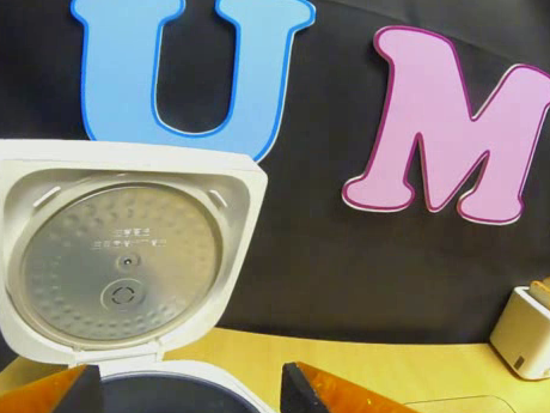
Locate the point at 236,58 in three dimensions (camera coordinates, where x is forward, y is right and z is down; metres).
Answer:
(0.494, -0.046, -0.233)

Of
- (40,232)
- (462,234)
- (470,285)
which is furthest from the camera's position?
(470,285)

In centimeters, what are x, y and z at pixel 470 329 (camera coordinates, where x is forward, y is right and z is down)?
(76.2, 46.3, 31.2)

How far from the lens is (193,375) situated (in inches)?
16.20

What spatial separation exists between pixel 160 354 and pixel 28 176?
0.284m

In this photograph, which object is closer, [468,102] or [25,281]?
[25,281]

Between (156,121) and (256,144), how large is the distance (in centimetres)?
15.1

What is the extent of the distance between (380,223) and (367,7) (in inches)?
14.98

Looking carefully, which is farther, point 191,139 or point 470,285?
point 470,285

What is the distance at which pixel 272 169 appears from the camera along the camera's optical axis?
22.62 inches

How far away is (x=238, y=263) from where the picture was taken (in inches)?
15.74

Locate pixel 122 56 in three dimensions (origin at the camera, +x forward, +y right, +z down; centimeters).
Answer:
(47.7, -20.8, -24.5)

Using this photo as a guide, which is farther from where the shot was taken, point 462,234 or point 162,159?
point 462,234

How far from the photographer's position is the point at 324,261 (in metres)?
0.656

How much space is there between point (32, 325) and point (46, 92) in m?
0.409

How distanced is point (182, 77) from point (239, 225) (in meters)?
0.276

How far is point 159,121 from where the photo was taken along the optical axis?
1.717 feet

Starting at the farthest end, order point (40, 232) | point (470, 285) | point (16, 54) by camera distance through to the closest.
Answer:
point (470, 285) → point (16, 54) → point (40, 232)

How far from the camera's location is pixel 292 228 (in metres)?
0.623

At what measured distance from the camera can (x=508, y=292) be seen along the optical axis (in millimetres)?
706

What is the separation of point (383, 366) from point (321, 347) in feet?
0.466

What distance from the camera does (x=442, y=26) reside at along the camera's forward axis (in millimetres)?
487

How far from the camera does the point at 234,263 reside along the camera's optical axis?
0.398m
